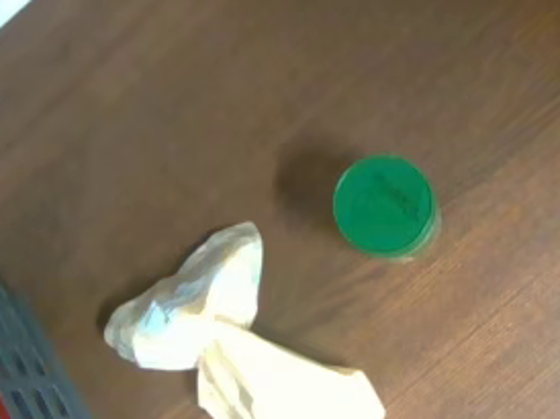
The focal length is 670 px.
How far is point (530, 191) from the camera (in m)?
0.498
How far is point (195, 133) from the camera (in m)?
0.571
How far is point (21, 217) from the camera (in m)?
0.585
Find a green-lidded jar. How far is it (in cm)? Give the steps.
Location: (385, 201)
Edge pixels: (334, 207), (438, 207)
Size in the image = 438 - 334 = 104 px
True size ≈ 6.8 cm
Distance from the camera = focal length · true size / size in the image = 670 · 6.8 / 104 = 43.8 cm
